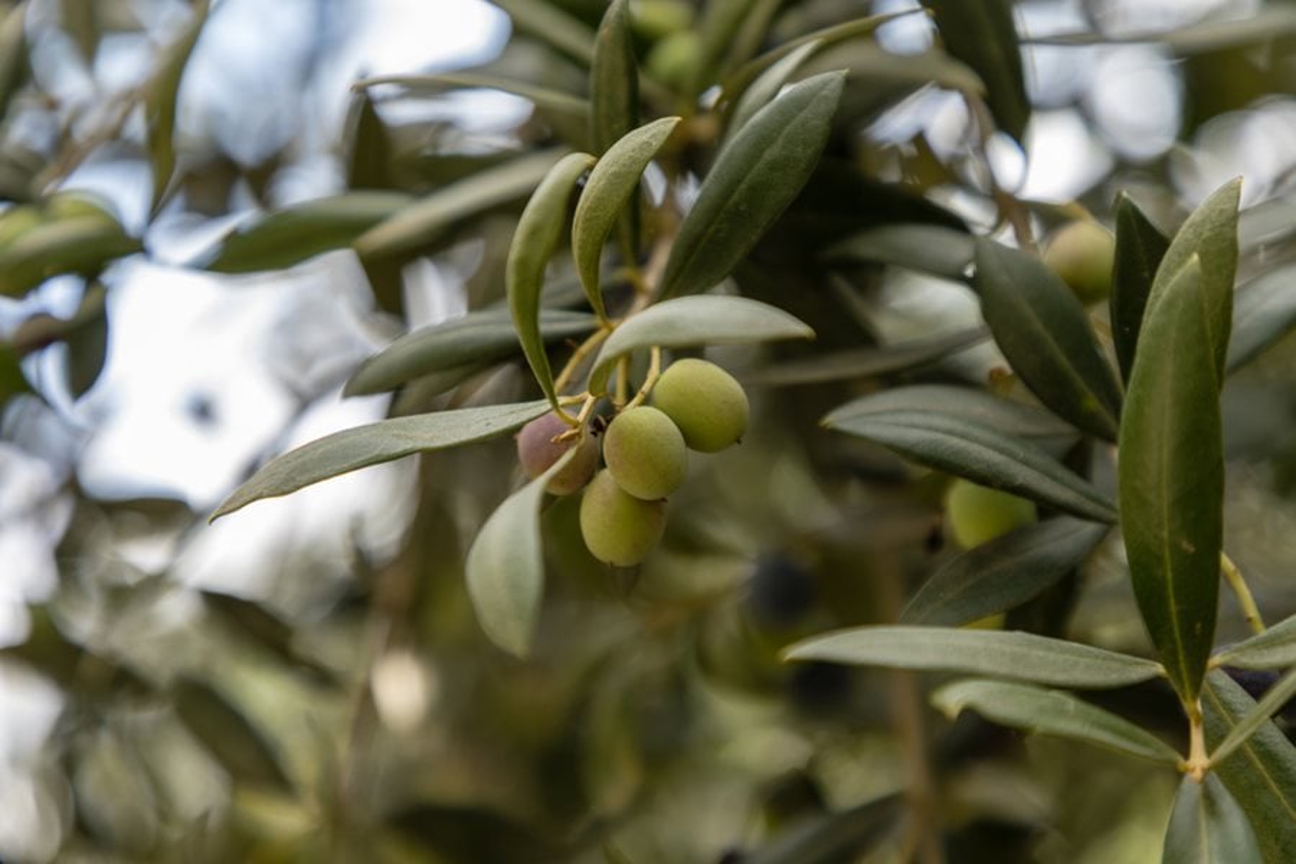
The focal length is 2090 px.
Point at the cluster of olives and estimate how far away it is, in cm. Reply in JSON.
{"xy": [638, 457], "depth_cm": 35.6}
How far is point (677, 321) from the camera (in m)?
0.33
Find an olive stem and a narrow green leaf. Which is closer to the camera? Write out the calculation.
Olive stem: pixel (1242, 594), depth ≈ 38.0 cm
Narrow green leaf: pixel (1175, 480), depth ≈ 34.1 cm
Compare the depths: 34.1 < 38.0
Closer: narrow green leaf
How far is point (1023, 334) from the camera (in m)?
0.41
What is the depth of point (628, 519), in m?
0.37
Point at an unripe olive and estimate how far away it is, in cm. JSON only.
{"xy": [703, 403], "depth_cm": 36.7}
